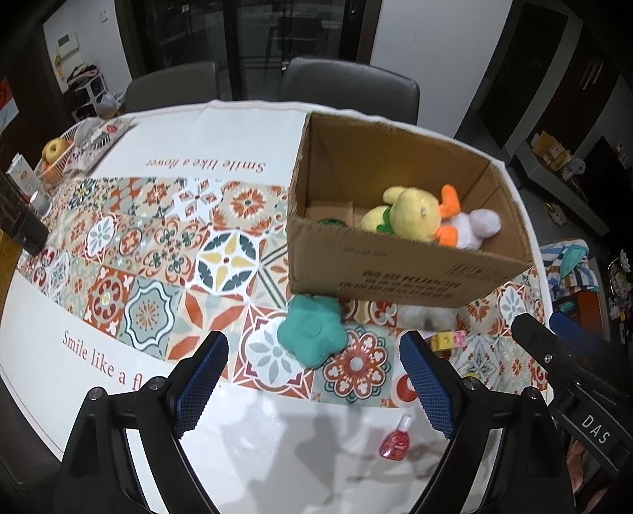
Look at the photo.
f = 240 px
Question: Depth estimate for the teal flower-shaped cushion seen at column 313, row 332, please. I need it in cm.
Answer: 24.3

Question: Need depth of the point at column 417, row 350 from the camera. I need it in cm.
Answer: 9.4

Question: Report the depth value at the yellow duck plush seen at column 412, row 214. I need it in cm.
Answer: 23.4

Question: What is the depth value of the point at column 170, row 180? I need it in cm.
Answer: 35.0

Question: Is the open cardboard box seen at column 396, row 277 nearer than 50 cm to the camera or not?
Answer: yes

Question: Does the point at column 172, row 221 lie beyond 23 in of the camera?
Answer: no

